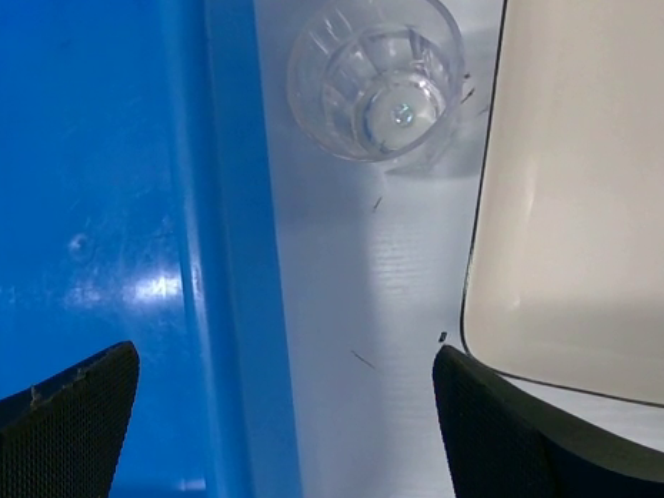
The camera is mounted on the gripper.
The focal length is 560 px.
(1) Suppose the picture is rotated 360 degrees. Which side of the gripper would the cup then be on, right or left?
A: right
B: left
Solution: A
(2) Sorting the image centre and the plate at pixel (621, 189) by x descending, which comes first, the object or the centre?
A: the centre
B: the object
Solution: B
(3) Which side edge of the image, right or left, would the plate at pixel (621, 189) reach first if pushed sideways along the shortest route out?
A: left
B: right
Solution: B
